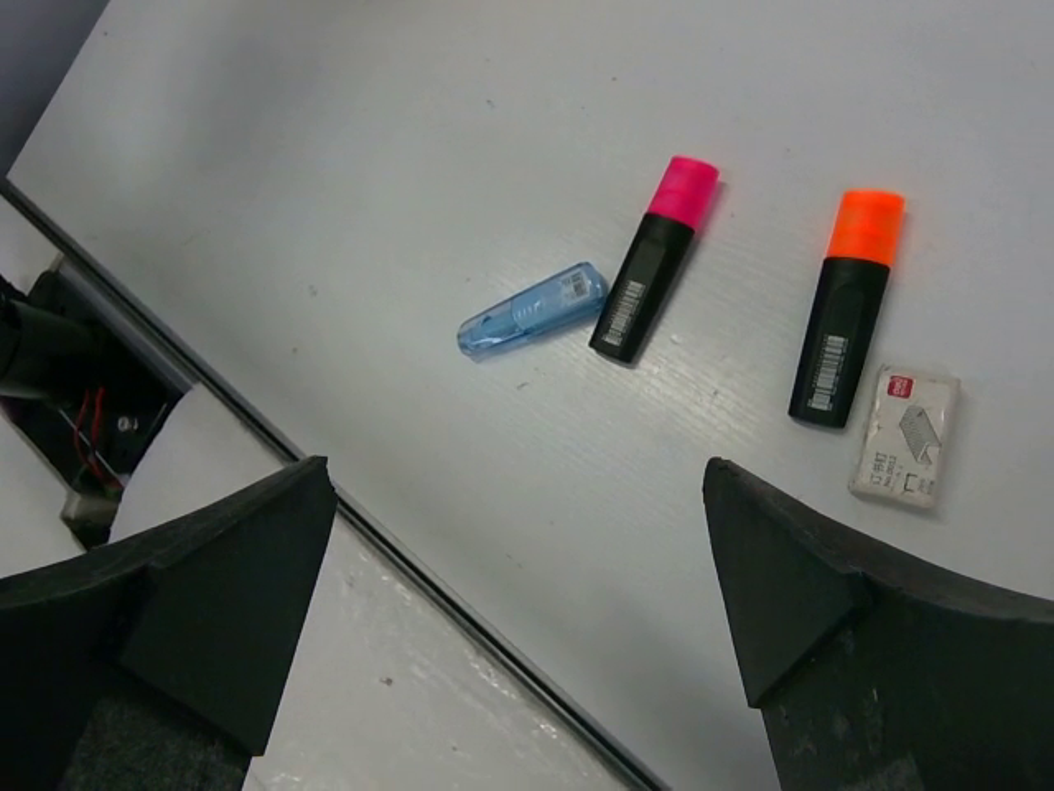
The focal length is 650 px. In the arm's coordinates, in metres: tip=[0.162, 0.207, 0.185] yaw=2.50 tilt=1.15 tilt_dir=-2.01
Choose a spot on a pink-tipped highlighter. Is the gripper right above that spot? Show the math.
Pink-tipped highlighter: at (671, 223)
Where the gripper would land: (675, 511)
Offset right in the picture: about 0.007 m
Offset up in the picture: about 0.136 m
Picture right, in the arm's axes = (cos(yaw), sin(yaw)) = (cos(2.50), sin(2.50)) = (-0.801, 0.598)
Picture up, in the arm's axes = (-sin(yaw), cos(yaw)) = (-0.598, -0.801)
Move = offset right * picture right + offset up * picture up = 0.007 * (-0.801, 0.598) + 0.136 * (-0.598, -0.801) = (-0.087, -0.105) m
New position = tip + move = (0.162, 0.207) + (-0.087, -0.105) = (0.075, 0.102) m
Length of the move = sqrt((-0.087)^2 + (-0.105)^2) = 0.136 m
Lined up (within 0.02 m)? 0.136 >= 0.02, so no
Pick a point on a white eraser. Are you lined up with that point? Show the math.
White eraser: at (909, 421)
Where the gripper would land: (675, 511)
Offset right in the picture: about 0.098 m
Offset up in the picture: about 0.034 m
Picture right, in the arm's axes = (cos(yaw), sin(yaw)) = (cos(2.50), sin(2.50)) = (-0.801, 0.598)
Picture up, in the arm's axes = (-sin(yaw), cos(yaw)) = (-0.598, -0.801)
Move = offset right * picture right + offset up * picture up = 0.098 * (-0.801, 0.598) + 0.034 * (-0.598, -0.801) = (-0.099, 0.031) m
New position = tip + move = (0.162, 0.207) + (-0.099, 0.031) = (0.063, 0.238) m
Length of the move = sqrt((-0.099)^2 + 0.031^2) = 0.104 m
Lined up (within 0.02 m)? 0.104 >= 0.02, so no
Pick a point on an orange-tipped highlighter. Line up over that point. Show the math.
Orange-tipped highlighter: at (865, 238)
Where the gripper would land: (675, 511)
Offset right in the picture: about 0.091 m
Offset up in the picture: about 0.114 m
Picture right, in the arm's axes = (cos(yaw), sin(yaw)) = (cos(2.50), sin(2.50)) = (-0.801, 0.598)
Picture up, in the arm's axes = (-sin(yaw), cos(yaw)) = (-0.598, -0.801)
Move = offset right * picture right + offset up * picture up = 0.091 * (-0.801, 0.598) + 0.114 * (-0.598, -0.801) = (-0.141, -0.037) m
New position = tip + move = (0.162, 0.207) + (-0.141, -0.037) = (0.021, 0.170) m
Length of the move = sqrt((-0.141)^2 + (-0.037)^2) = 0.146 m
Lined up already (within 0.02 m)? 0.146 >= 0.02, so no
